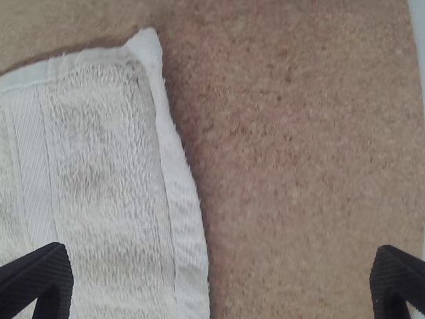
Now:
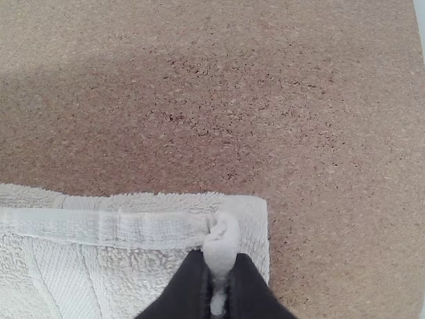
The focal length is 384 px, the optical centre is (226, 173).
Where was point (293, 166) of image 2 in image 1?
[249, 192]
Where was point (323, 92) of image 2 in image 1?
[279, 99]
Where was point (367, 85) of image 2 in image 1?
[338, 81]
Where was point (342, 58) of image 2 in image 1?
[302, 50]
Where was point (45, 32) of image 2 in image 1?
out of view
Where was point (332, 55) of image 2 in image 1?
[289, 48]
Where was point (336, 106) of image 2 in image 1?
[297, 114]
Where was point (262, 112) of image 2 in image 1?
[207, 135]
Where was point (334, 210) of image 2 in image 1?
[302, 235]
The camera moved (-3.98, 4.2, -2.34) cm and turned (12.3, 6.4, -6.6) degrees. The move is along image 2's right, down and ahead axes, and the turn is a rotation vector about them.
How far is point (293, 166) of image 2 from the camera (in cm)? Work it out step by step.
Same point in image 1: (249, 192)
Lens distortion: small
Corrected for the turn = (249, 192) rotated by (-12.3, -6.4, 6.6) degrees = (199, 277)
Shift in y = 277 − 166 = 111 px
Pixels from centre = 277 − 173 = 104 px
Depth = (focal length × move down − pixels from centre × move ahead) / shift = (384 × 4.2 − 104 × (-2.34)) / 111 = (1612.8 − (-243.36)) / 111 = 1856.16 / 111 = 16.7 cm
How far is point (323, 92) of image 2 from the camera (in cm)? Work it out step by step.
Same point in image 1: (279, 99)
Lens distortion: too large to triangulate
Depth by eye ≈ 16.9 cm
